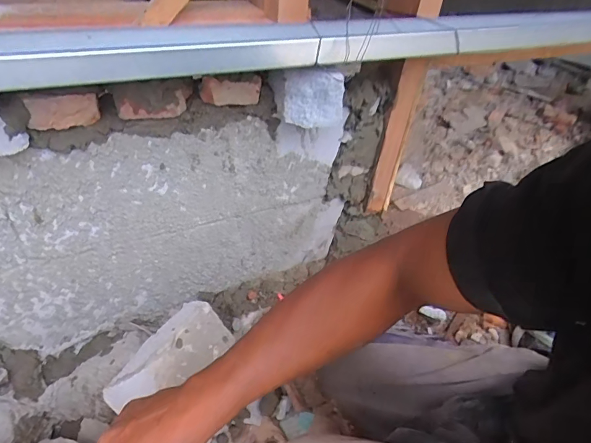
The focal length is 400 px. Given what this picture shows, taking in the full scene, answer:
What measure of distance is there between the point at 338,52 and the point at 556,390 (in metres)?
0.44

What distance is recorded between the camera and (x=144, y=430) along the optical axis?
347 millimetres

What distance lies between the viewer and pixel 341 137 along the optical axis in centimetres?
74.7

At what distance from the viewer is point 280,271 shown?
2.953 feet

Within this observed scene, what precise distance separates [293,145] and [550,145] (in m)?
1.22

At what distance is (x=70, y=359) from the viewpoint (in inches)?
27.62

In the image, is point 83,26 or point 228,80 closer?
point 83,26

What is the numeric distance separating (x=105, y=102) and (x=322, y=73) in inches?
11.41

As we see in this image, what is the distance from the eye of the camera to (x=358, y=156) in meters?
0.78

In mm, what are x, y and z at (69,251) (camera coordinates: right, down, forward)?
(-358, 47, 618)

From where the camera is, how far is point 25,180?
519 mm

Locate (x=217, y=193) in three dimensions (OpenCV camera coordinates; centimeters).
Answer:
(-13.5, -4.7, 68.6)

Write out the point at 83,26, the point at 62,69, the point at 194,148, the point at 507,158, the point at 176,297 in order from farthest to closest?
the point at 507,158
the point at 176,297
the point at 194,148
the point at 83,26
the point at 62,69

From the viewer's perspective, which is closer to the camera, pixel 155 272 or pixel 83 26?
pixel 83 26

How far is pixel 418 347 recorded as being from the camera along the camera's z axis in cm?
60.9

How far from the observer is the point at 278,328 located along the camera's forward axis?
37.7 centimetres

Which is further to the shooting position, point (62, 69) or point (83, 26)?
point (83, 26)

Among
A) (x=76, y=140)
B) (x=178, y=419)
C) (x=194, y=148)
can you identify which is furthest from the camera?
(x=194, y=148)

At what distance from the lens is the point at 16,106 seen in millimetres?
453

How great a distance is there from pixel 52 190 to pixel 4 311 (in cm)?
24.9

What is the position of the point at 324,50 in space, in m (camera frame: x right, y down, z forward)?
(0.037, -0.223, 0.524)

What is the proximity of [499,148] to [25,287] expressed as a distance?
1.48m

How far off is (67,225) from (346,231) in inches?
22.36
